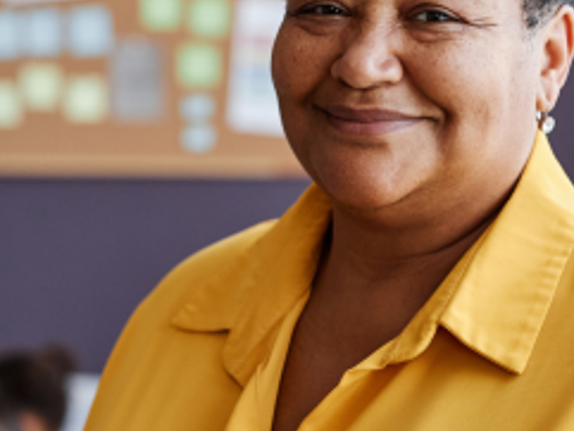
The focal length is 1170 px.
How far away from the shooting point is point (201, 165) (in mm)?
3110

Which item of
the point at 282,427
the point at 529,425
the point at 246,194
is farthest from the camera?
the point at 246,194

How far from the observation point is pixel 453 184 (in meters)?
0.87

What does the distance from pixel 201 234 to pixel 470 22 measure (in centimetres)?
239

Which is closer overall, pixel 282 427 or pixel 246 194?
pixel 282 427

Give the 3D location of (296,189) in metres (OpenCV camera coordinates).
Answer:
(0.03, -0.07, 3.12)

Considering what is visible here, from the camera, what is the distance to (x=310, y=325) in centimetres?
99

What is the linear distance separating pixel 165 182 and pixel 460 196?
232 cm

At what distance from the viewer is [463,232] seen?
2.98ft

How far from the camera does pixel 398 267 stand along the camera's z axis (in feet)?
3.07

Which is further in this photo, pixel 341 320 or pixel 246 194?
pixel 246 194

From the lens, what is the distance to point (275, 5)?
3.02 meters

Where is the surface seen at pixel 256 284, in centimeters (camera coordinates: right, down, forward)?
(-3, 6, 103)

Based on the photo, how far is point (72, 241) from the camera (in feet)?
10.6

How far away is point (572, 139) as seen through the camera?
295cm

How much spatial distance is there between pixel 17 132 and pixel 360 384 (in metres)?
2.48

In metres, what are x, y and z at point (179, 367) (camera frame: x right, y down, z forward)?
(-0.09, 0.13, 1.02)

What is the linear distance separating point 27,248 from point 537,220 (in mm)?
2562

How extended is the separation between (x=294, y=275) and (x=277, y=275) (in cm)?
1

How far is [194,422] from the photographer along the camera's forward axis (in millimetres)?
965

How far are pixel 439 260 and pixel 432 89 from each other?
158mm

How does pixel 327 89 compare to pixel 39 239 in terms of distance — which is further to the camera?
pixel 39 239

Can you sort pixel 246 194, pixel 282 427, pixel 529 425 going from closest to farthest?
pixel 529 425, pixel 282 427, pixel 246 194
